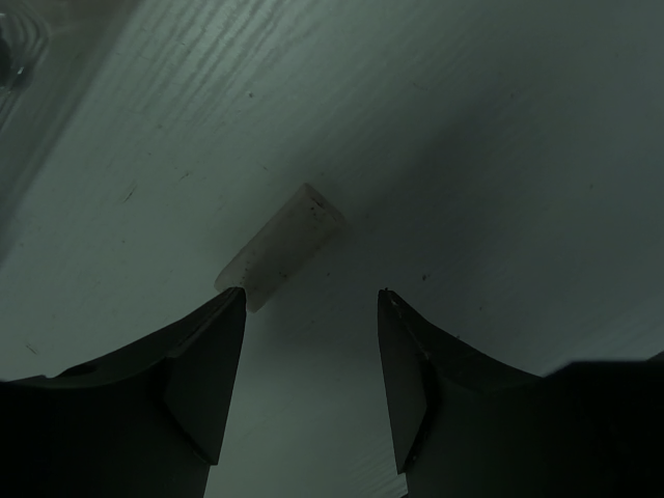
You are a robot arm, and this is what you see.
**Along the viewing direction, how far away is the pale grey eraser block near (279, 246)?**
Looking through the camera, the pale grey eraser block near (279, 246) is about 14.9 cm away.

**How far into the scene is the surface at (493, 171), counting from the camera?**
The estimated depth of the surface at (493, 171) from the camera is 14.4 cm.

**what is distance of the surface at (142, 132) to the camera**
The range from the camera to the surface at (142, 132) is 14.5 cm.

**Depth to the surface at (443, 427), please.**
In this image, the depth of the surface at (443, 427) is roughly 6.5 cm.

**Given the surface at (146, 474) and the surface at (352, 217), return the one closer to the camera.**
Of the surface at (352, 217) and the surface at (146, 474), the one nearer the lens is the surface at (146, 474).

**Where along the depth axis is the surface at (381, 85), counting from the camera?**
Relative to the camera, the surface at (381, 85) sits at a depth of 13.4 cm.

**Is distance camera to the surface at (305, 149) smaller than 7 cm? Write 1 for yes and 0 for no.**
0

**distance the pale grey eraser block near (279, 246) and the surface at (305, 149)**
The pale grey eraser block near (279, 246) and the surface at (305, 149) sit about 3.6 cm from each other.

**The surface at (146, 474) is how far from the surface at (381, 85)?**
The distance separating the surface at (381, 85) and the surface at (146, 474) is roughly 12.4 cm.

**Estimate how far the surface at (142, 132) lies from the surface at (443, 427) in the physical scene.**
The distance from the surface at (443, 427) to the surface at (142, 132) is 13.6 cm.

